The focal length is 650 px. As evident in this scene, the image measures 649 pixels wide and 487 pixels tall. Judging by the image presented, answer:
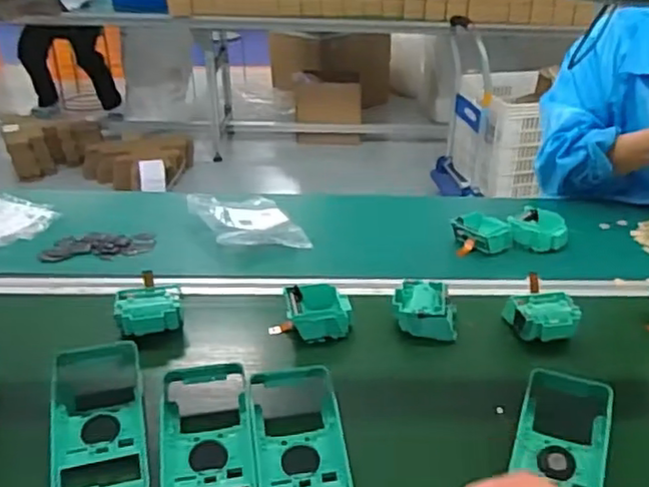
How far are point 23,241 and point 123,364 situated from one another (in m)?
0.42

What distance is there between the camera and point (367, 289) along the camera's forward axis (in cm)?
88.8

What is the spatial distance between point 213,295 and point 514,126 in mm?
2201

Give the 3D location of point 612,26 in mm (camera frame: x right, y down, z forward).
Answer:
(518, -390, 1145)

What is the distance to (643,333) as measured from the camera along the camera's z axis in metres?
0.81

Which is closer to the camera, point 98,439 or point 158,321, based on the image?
point 98,439

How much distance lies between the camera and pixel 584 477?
0.57 m

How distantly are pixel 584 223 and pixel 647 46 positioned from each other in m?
0.33

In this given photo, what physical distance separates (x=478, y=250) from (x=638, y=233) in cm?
30.3

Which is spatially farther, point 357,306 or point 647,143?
point 647,143

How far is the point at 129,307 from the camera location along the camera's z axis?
807 mm

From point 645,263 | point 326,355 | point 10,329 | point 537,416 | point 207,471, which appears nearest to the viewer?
point 207,471

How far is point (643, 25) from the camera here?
1119mm

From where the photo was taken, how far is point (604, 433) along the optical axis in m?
0.59

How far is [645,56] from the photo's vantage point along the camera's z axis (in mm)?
1107

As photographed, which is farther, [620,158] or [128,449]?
[620,158]

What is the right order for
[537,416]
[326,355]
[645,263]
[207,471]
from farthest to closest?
[645,263] → [326,355] → [537,416] → [207,471]

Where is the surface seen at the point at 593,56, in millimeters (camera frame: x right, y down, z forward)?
(487, -338, 1153)

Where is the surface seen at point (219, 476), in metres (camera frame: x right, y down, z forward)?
(-0.095, 0.213, 0.590)

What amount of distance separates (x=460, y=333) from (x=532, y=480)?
51.9cm

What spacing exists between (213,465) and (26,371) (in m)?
0.41

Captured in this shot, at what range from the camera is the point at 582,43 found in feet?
3.79

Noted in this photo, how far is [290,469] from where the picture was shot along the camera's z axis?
23.08 inches
